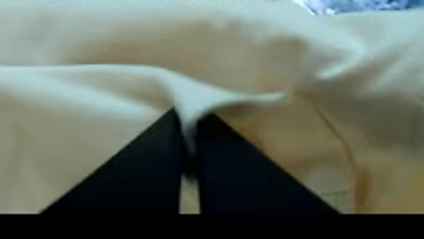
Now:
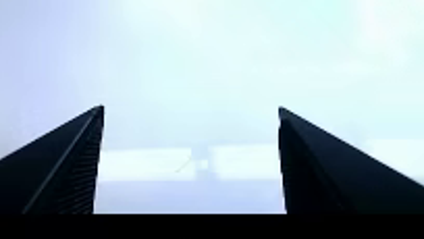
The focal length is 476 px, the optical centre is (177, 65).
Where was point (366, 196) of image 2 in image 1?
on the gripper
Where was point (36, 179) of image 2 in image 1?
on the gripper
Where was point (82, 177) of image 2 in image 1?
on the gripper
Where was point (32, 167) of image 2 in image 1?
on the gripper
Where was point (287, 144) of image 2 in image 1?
on the gripper
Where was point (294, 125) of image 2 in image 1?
on the gripper
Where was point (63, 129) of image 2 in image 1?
on the gripper
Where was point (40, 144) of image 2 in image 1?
on the gripper
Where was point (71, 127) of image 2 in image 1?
on the gripper
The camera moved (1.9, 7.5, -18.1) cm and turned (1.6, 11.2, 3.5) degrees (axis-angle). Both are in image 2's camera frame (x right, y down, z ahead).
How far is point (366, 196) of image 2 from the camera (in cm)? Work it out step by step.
In image 1: it moves with the camera, so can't triangulate
Estimated depth ≈ 10.5 cm
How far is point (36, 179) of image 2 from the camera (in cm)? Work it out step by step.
In image 1: it moves with the camera, so can't triangulate
Estimated depth ≈ 11.2 cm
